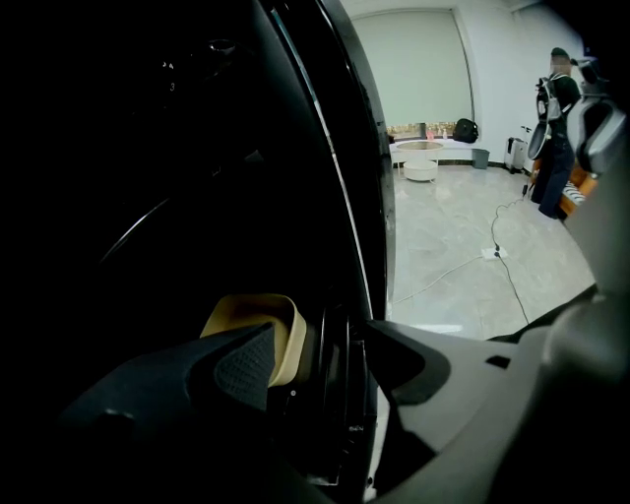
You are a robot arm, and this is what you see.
| the spot at pixel (x=383, y=217) depth | 14.9 centimeters |
| the spot at pixel (x=449, y=297) depth | 68.0 centimeters |
| the spot at pixel (x=216, y=173) depth | 10.3 centimeters |
| the spot at pixel (x=384, y=168) depth | 12.1 centimeters |
| the spot at pixel (x=304, y=319) depth | 20.5 centimeters |
| the spot at pixel (x=437, y=176) depth | 158.8 centimeters |
